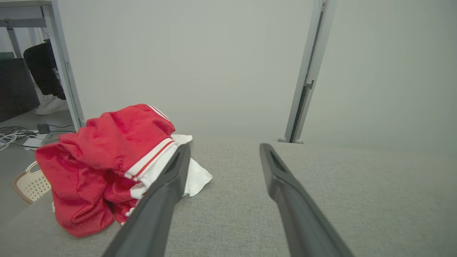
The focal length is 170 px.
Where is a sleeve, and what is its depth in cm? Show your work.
Pixel: (84, 218)
Edge pixels: (65, 148), (93, 233)
Apparent size = √((93 - 65)² + (233 - 148)²) = 89 px
Real size ≈ 10.5 cm
Distance = focal length × real size / apparent size = 170 × 10.5 / 89 = 20.1 cm
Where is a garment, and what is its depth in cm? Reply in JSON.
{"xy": [104, 163], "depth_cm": 19.9}
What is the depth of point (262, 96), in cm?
73.5
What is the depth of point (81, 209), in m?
0.186
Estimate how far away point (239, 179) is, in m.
0.309
